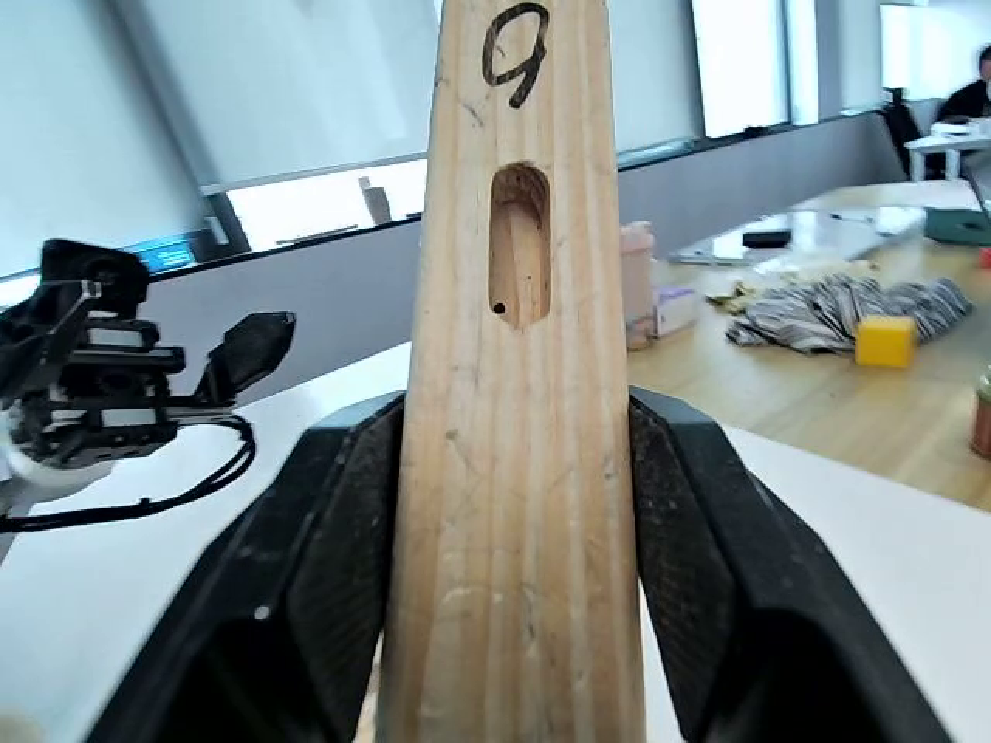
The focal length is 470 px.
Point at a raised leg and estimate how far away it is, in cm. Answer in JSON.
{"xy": [521, 157], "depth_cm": 9.5}
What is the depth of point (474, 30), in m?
0.102
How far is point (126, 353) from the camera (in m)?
0.247
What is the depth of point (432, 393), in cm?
8.1
